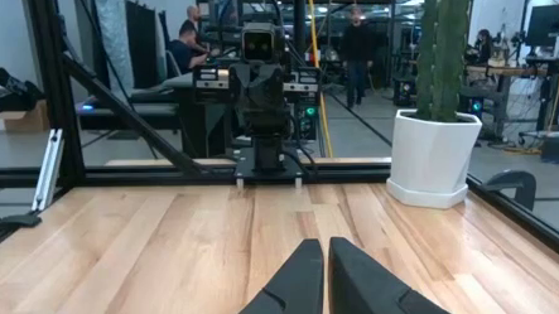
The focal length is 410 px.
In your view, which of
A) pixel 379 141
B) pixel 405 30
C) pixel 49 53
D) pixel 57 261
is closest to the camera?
pixel 57 261

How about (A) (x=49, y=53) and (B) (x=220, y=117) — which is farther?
(B) (x=220, y=117)

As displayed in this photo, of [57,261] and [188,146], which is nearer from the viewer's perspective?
[57,261]

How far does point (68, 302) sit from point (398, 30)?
6178mm

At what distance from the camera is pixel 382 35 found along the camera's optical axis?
19.458ft

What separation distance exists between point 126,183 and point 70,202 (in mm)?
106

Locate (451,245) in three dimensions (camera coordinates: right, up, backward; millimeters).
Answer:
(226, -116, -526)

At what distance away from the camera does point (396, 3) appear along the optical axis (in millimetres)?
5796

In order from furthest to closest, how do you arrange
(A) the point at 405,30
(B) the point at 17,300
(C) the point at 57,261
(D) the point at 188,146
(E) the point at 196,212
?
(A) the point at 405,30 → (D) the point at 188,146 → (E) the point at 196,212 → (C) the point at 57,261 → (B) the point at 17,300

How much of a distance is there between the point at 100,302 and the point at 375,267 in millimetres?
405

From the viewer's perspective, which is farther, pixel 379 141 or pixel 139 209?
pixel 379 141

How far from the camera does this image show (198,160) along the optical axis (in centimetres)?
87.7

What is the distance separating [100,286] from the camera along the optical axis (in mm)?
438

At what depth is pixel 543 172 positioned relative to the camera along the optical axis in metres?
3.76

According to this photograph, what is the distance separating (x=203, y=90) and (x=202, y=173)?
0.21 metres

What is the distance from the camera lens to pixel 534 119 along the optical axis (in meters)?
5.00

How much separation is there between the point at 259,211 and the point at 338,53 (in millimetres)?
5728

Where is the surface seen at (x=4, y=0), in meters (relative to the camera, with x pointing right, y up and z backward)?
(-3.484, 1.975, -5.335)

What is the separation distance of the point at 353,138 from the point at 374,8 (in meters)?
2.14

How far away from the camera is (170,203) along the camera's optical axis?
0.68m

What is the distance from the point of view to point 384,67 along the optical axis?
619.8 cm

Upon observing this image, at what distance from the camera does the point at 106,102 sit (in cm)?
72.5

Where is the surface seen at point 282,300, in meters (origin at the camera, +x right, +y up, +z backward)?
(0.000, -0.025, -0.068)
